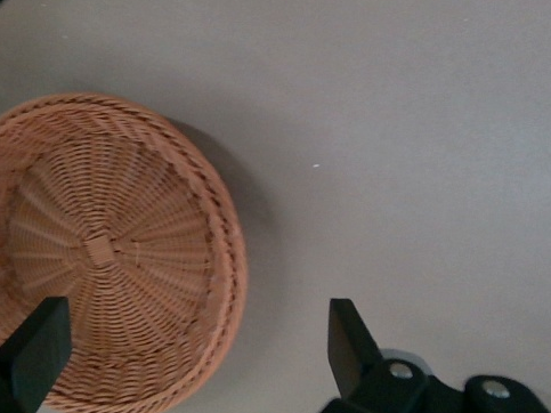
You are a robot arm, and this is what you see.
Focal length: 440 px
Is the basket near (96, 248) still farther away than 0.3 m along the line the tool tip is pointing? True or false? False
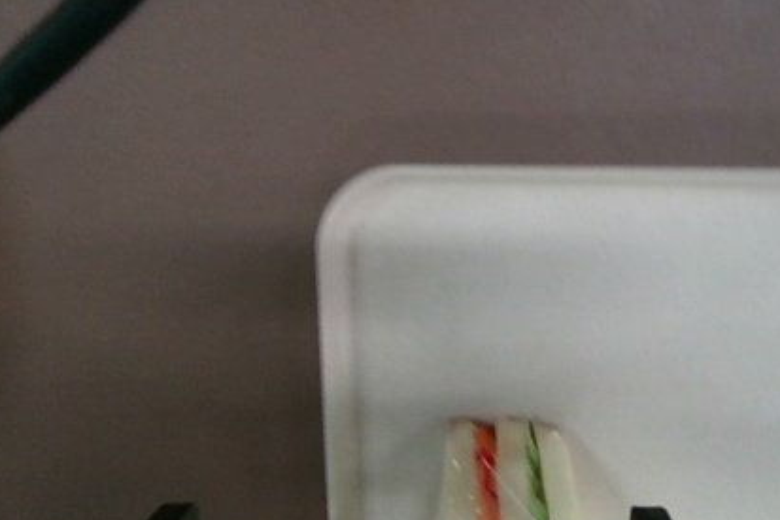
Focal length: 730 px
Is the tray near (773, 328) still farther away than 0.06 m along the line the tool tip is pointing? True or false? True
